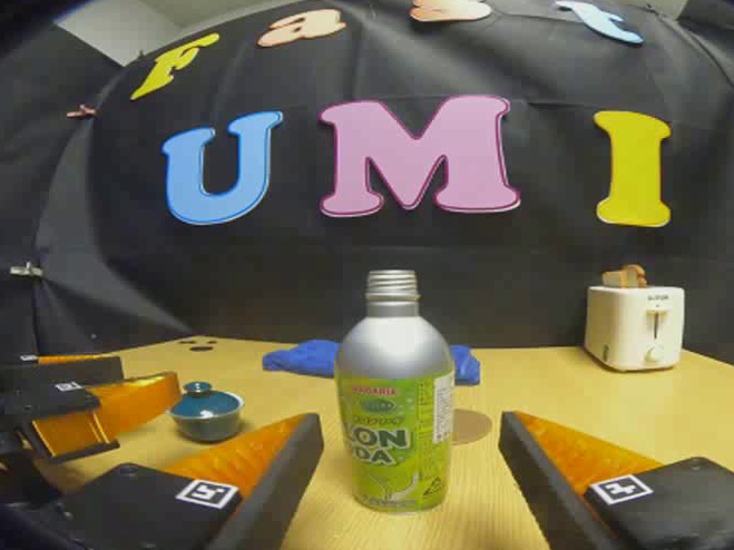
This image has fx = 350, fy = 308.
**Which side of the frame should the arm head for if it wants to avoid the teacup: right or left?**
right

**If both were identical tools, which would look smaller to this wrist camera, the teacup or the bottle at (394, 403)?**
the teacup

**Sweeping sideways from the photo's centre, which direction gets you to the teacup before you hit the edge, left or right?**
left

